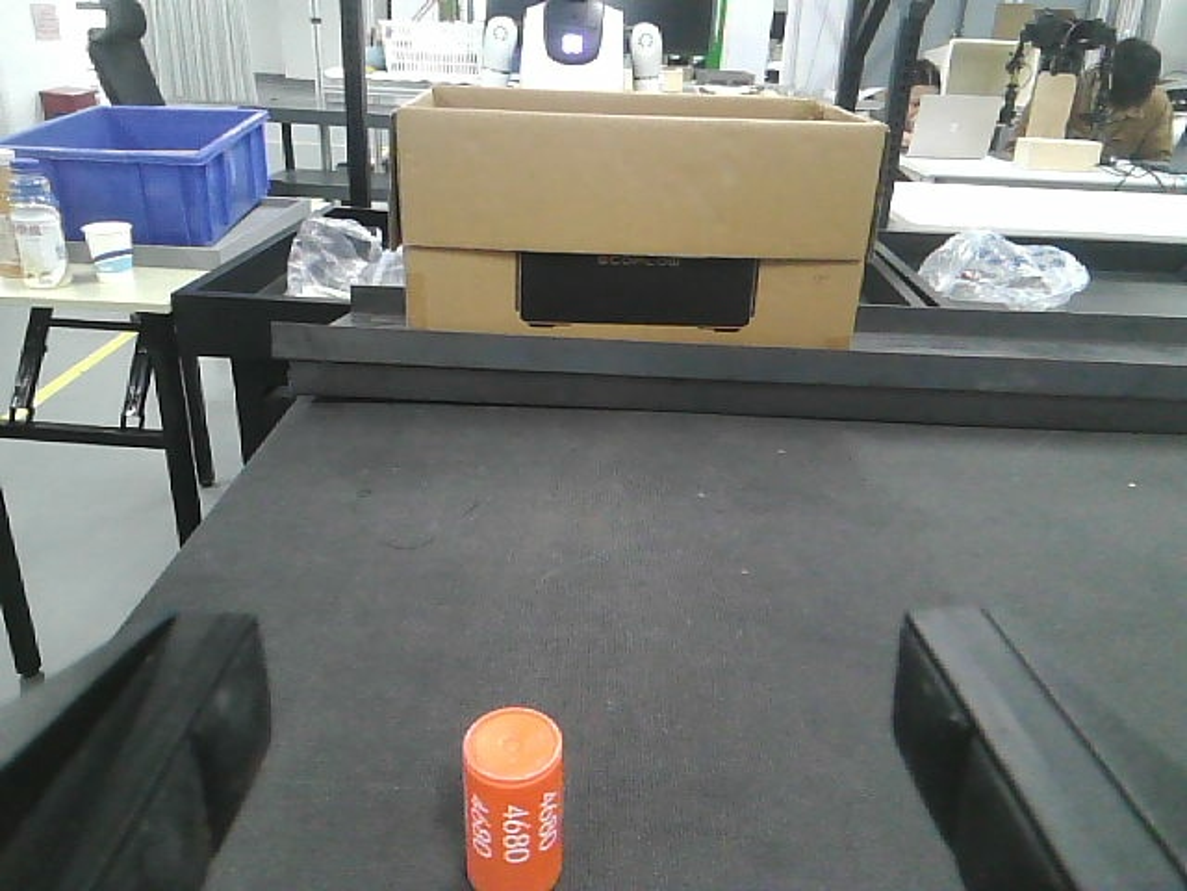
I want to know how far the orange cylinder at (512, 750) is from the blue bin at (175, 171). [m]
1.304 m
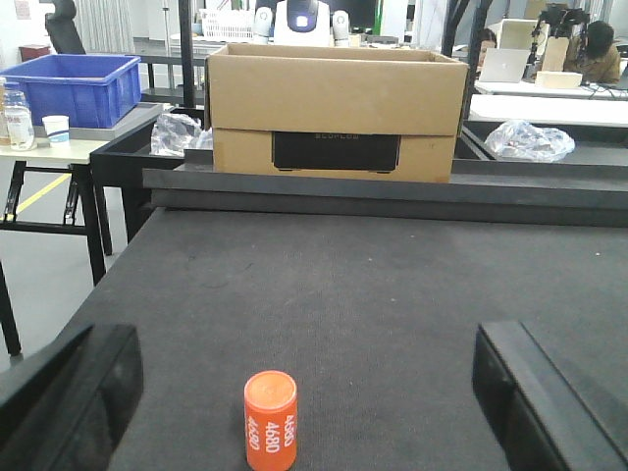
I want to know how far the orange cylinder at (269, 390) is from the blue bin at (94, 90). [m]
1.295 m
